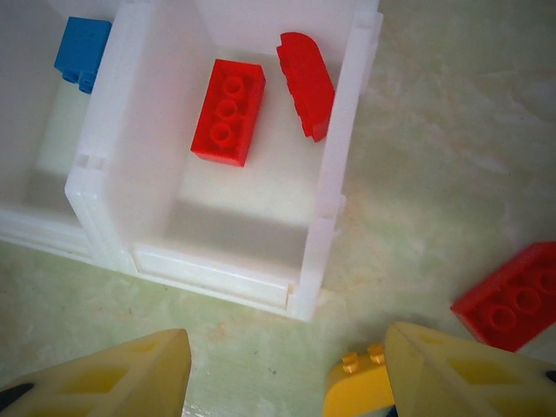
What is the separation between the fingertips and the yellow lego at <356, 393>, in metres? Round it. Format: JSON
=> {"estimate_m": 0.11}
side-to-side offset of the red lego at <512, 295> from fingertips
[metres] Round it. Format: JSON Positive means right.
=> {"right_m": 0.12}
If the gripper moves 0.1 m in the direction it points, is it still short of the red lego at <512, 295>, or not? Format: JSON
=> {"estimate": false}
